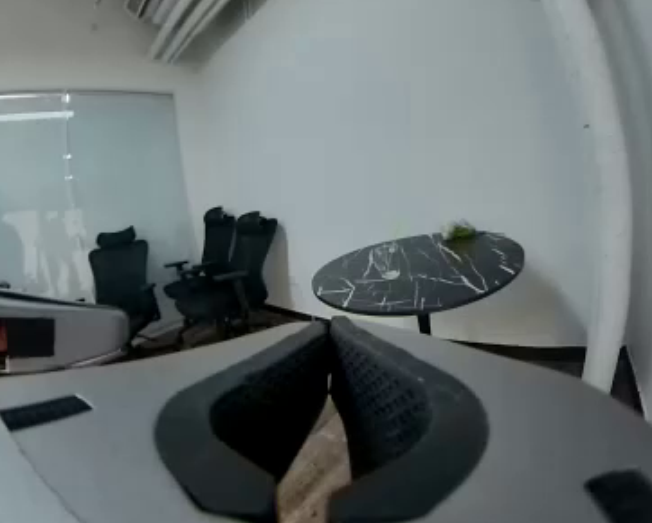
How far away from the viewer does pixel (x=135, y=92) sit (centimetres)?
Somewhere near 225 centimetres.
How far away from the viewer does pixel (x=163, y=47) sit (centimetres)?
Somewhere near 213 centimetres.
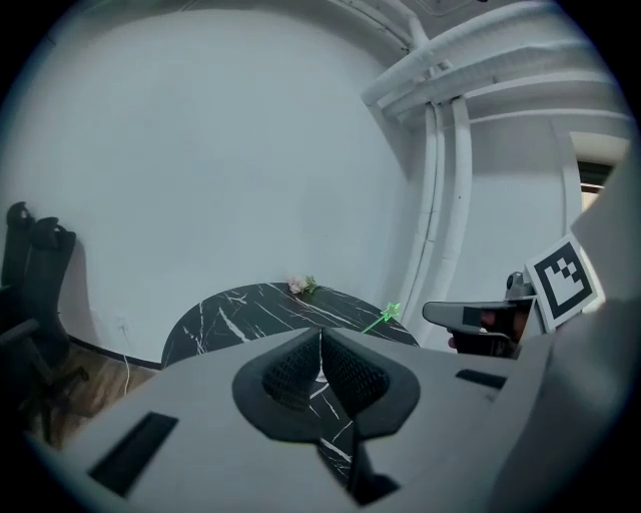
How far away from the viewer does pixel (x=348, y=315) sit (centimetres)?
Somewhere near 63 centimetres.
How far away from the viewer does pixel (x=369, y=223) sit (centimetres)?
Somewhere near 103 centimetres.
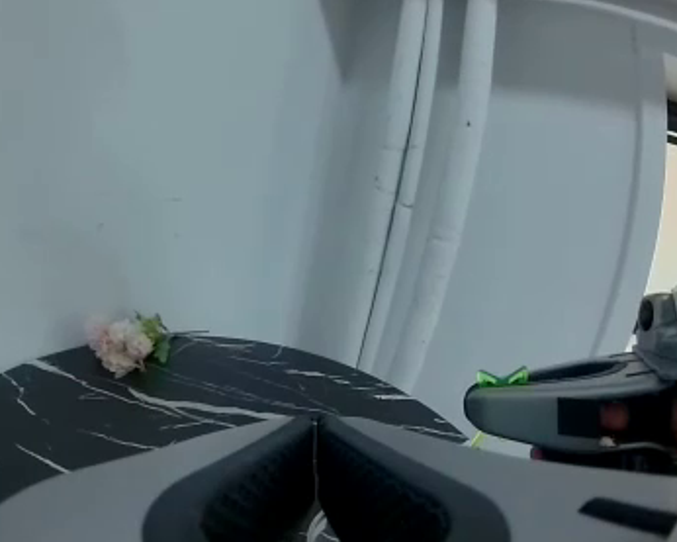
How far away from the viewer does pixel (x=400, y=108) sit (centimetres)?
Somewhere near 81 centimetres.
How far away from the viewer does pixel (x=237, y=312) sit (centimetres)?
Somewhere near 88 centimetres.
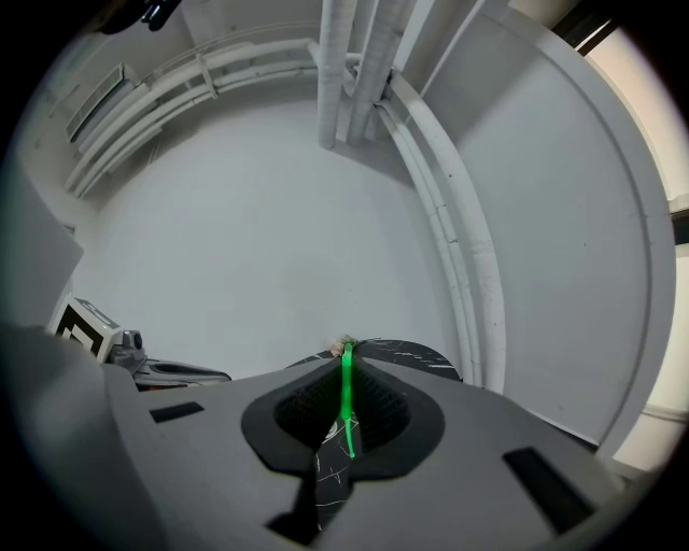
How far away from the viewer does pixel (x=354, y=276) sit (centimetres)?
Somewhere near 99 centimetres.
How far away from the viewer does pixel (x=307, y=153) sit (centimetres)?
Somewhere near 101 centimetres.
